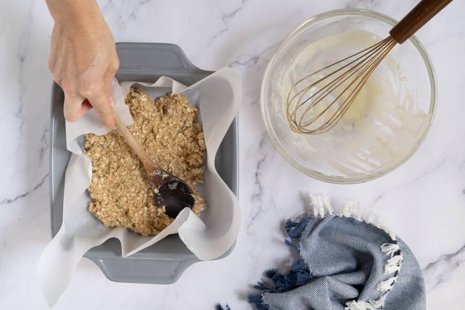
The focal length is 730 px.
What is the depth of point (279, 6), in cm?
92.7
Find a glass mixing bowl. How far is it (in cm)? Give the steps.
Location: (365, 119)
Edges: (296, 30), (403, 162)
Span in the image = √((403 − 296)² + (162 − 30)²) = 170 px
True span ≈ 21.6 cm
Distance = focal length × true span / span in the image = 730 × 21.6 / 170 = 92.8 cm
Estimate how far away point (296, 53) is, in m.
0.926
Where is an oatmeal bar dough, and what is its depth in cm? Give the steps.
Location: (129, 174)
Edges: (107, 225), (185, 96)
Span in the image = √((185 − 107)² + (225 − 96)²) = 151 px
True span ≈ 18.7 cm
Distance = focal length × true span / span in the image = 730 × 18.7 / 151 = 90.4 cm
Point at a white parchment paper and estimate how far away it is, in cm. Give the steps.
Location: (185, 225)
Edges: (40, 279), (239, 101)
Span in the image = √((239 − 40)² + (279 − 101)²) = 267 px
True span ≈ 32.6 cm
Distance = focal length × true span / span in the image = 730 × 32.6 / 267 = 89.1 cm
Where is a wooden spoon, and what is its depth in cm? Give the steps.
Location: (159, 177)
Edges: (113, 114), (183, 207)
Span in the image = √((183 − 113)² + (207 − 114)²) = 116 px
True span ≈ 14.3 cm
Distance = focal length × true span / span in the image = 730 × 14.3 / 116 = 90.0 cm
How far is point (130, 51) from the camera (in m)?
0.876
